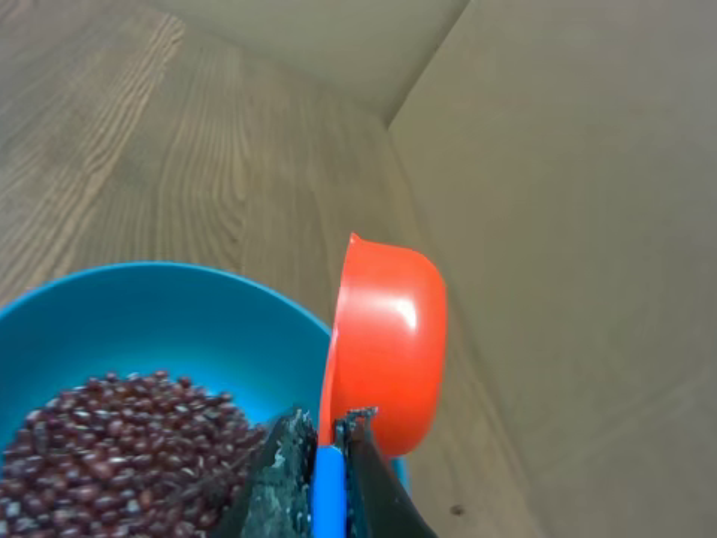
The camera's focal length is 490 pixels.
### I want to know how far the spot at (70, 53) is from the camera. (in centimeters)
The spot at (70, 53) sits about 53.1 centimeters away.

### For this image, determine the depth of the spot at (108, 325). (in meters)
Roughly 0.218 meters from the viewpoint.

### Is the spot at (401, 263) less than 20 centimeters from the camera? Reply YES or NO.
YES.

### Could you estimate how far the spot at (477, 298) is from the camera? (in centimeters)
I'd estimate 52.8 centimeters.

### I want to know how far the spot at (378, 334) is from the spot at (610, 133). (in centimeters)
About 40.7 centimeters, straight-line.

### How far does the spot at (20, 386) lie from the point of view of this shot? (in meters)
0.185 meters, roughly.

